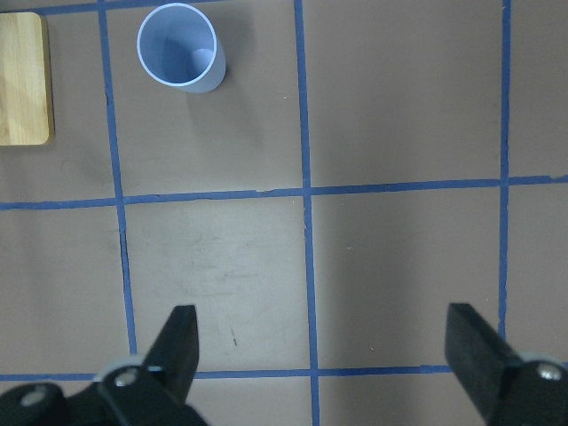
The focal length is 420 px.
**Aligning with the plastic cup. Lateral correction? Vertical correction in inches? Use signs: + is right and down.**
-5.9, -6.3

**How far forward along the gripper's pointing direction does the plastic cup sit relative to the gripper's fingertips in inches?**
14.1

